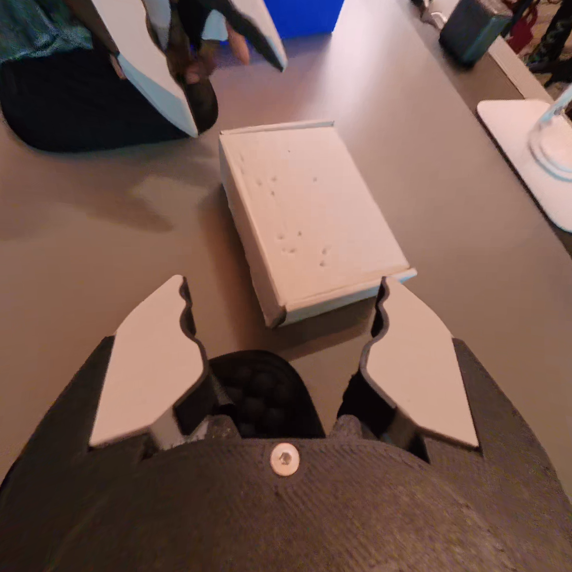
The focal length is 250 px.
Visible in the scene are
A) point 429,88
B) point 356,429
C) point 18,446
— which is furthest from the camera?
point 429,88

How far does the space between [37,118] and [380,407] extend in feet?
1.07

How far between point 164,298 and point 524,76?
674 mm

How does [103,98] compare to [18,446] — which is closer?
[18,446]

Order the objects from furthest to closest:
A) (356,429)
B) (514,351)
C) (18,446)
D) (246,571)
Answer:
(514,351) → (18,446) → (356,429) → (246,571)

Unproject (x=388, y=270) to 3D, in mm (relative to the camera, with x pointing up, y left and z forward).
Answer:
(11, -74, 180)

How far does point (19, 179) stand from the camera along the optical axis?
8.19 inches

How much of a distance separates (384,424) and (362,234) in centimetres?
14.5

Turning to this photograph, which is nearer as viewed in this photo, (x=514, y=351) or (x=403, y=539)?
(x=403, y=539)

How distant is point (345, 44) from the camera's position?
37.0 centimetres

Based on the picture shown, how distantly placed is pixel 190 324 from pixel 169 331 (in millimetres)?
15

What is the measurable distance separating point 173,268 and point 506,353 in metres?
0.32

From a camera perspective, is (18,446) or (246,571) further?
(18,446)

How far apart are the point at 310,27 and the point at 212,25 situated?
234mm

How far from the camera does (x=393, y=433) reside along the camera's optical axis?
0.07 meters

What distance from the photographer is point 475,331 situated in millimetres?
238

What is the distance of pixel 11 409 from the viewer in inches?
6.08

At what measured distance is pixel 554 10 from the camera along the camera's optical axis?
7.324 ft

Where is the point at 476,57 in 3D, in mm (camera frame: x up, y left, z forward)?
(364, -303, 403)

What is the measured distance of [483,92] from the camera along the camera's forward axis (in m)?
0.39

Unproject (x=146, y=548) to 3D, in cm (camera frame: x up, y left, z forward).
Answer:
(-4.2, 2.2, 3.8)

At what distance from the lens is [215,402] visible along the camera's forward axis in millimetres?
159

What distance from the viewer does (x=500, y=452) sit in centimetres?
5.5
